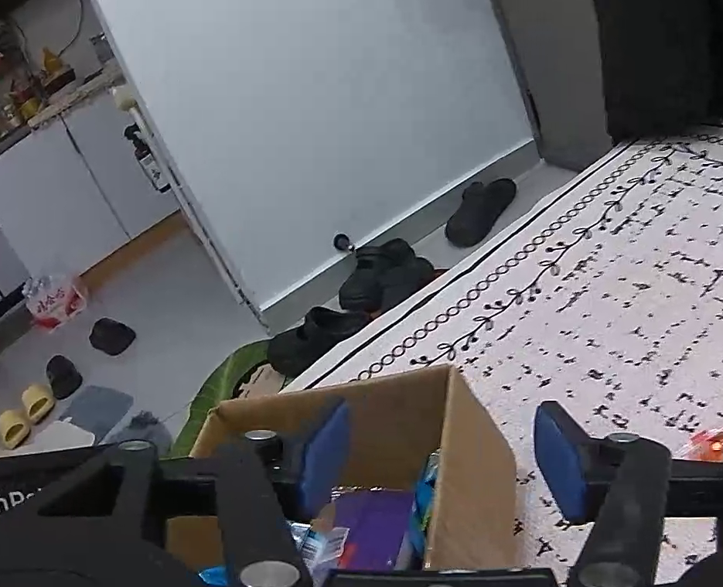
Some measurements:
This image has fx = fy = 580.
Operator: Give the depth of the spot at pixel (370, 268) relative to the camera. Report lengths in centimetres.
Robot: 132.0 cm
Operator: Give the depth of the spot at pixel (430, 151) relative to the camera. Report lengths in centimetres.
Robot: 142.2 cm
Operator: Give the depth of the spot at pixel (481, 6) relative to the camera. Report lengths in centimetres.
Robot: 132.8 cm
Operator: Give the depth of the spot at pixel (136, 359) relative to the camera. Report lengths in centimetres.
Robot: 161.6 cm
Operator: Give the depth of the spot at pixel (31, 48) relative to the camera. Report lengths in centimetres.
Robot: 222.3 cm
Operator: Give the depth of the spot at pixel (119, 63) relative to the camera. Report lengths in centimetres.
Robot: 108.9 cm
